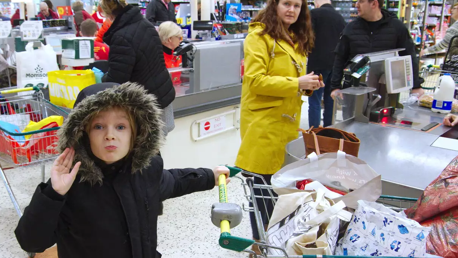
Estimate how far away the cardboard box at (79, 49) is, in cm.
378.5
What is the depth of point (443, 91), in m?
3.158
